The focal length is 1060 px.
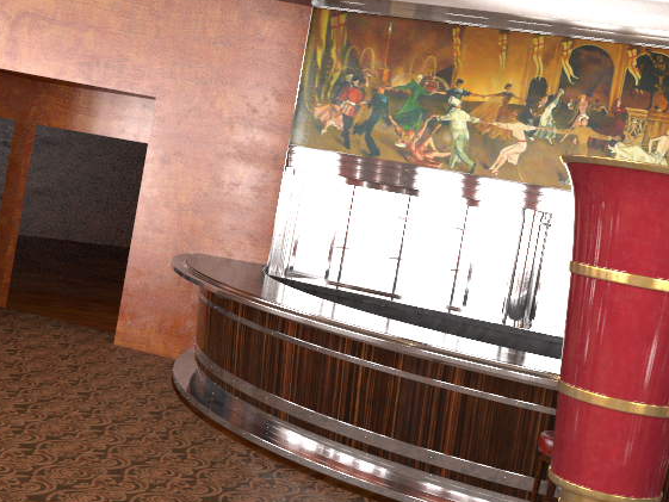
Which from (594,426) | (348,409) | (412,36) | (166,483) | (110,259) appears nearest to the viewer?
(594,426)

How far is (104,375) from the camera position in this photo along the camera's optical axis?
29.6 feet

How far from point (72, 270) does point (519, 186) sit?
9090 mm

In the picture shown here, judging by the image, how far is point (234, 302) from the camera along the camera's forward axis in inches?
315

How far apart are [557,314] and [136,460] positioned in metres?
4.28

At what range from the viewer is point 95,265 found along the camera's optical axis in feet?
57.7

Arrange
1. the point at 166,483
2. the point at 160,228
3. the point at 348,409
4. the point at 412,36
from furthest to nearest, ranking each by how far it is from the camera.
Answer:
the point at 160,228 > the point at 412,36 > the point at 348,409 > the point at 166,483

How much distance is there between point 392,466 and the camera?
6.82 meters

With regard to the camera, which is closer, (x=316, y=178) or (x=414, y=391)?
(x=414, y=391)

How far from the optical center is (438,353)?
6.29m

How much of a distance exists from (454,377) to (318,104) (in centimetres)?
424

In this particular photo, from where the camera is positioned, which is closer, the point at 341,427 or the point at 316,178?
the point at 341,427

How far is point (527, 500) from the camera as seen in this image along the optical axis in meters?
6.39

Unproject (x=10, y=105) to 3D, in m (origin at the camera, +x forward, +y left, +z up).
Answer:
(11.13, 3.37, 1.51)

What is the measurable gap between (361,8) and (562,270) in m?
3.04

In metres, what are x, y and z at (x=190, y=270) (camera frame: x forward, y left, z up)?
(8.59, 1.16, -0.15)

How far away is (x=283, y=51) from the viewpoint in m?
10.0

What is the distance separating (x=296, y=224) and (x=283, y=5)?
6.90ft

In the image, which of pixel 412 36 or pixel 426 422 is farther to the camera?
pixel 412 36

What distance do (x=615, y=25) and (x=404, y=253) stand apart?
2809 millimetres

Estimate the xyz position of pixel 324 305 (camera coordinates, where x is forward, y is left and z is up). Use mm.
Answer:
(7552, 66, -390)

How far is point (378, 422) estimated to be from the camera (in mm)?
6831

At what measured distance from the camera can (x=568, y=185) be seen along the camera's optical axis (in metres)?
9.16
